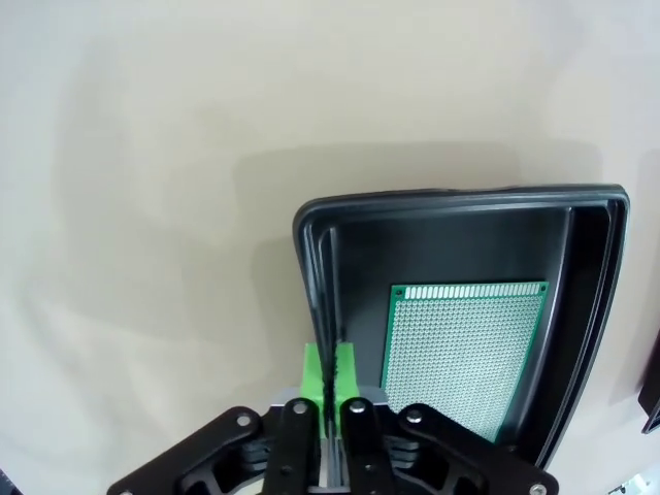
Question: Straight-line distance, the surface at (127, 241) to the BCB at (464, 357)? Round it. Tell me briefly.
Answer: As the crow flies, the surface at (127, 241) to the BCB at (464, 357) is 17 centimeters.

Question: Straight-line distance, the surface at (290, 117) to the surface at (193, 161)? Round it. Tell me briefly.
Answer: As the crow flies, the surface at (290, 117) to the surface at (193, 161) is 4 centimeters.

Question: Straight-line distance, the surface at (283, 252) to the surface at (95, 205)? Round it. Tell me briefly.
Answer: As the crow flies, the surface at (283, 252) to the surface at (95, 205) is 9 centimeters.

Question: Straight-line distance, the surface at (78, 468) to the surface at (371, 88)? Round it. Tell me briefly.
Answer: As the crow flies, the surface at (78, 468) to the surface at (371, 88) is 32 centimeters.

